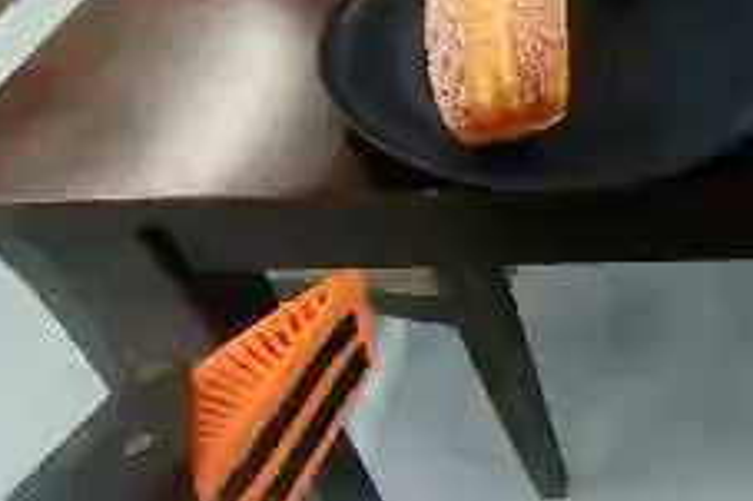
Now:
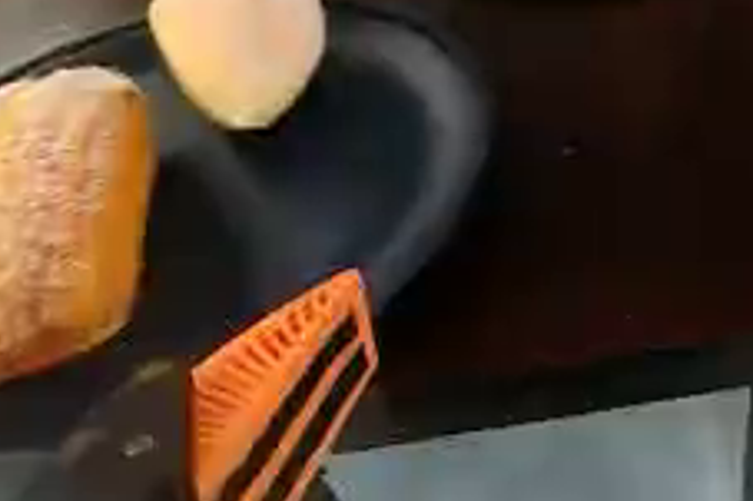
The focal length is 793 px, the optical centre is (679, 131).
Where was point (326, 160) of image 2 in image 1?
[684, 21]
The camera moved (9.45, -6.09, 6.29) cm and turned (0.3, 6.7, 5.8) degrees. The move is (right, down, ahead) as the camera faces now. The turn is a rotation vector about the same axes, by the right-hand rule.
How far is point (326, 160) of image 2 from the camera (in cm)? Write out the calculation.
Same point in image 1: (684, 21)
Lens distortion: small
With the camera's turn undone = (684, 21) rotated by (-0.3, -6.7, -5.8) degrees = (580, 29)
Disparity in x = 580 − 326 = 254 px
Pixels from centre = 580 − 679 = -99 px
Depth = (focal length × move right − pixels from centre × move ahead) ÷ disparity = (793 × 9.45 − (-99) × 6.29) ÷ 254 = (7493.85 − (-622.71)) ÷ 254 = 8116.56 ÷ 254 = 32.0 cm
